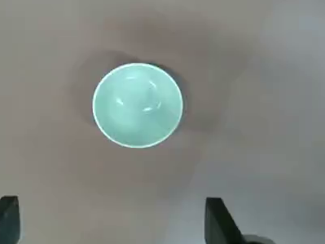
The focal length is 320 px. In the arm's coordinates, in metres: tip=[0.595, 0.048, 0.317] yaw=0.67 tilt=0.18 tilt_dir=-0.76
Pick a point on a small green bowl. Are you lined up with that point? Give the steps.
Small green bowl: at (138, 105)
Spot straight below the gripper: (122, 73)
Offset right in the picture ≈ 0.022 m
Offset up in the picture ≈ -0.052 m
Picture right, in the arm's axes = (cos(yaw), sin(yaw)) = (cos(0.67), sin(0.67)) = (0.784, 0.621)
Picture up, in the arm's axes = (-sin(yaw), cos(yaw)) = (-0.621, 0.784)
Move = offset right × picture right + offset up × picture up = 0.022 × (0.784, 0.621) + (-0.052) × (-0.621, 0.784) = (0.050, -0.027) m
Goal = tip + move = (0.595, 0.048) + (0.050, -0.027) = (0.645, 0.021) m
Distance to move = √(0.050² + (-0.027)²) = 0.057 m
Lined up (within 0.02 m)? 0.057 ≥ 0.02, so no
